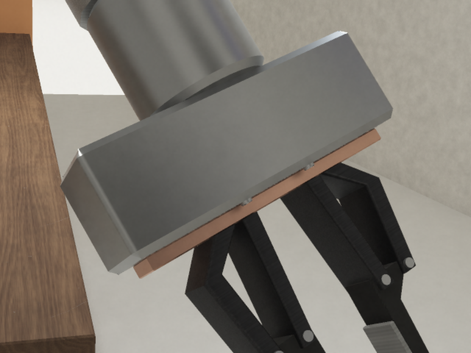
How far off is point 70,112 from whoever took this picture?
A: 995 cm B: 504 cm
B

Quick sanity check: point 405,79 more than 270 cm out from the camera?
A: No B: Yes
B

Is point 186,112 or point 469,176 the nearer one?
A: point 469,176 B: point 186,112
B

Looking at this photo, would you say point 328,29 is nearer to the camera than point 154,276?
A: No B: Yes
A

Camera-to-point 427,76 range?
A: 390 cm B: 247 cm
A

